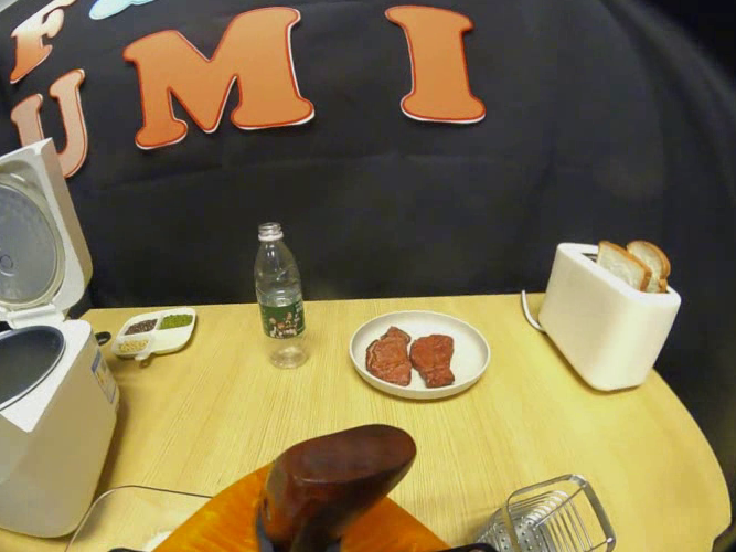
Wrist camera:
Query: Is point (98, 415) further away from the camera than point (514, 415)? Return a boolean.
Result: false
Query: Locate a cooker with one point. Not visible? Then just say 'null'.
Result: (10, 426)
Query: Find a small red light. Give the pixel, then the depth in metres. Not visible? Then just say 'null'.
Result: null
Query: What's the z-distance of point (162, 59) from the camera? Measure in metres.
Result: 0.48 m
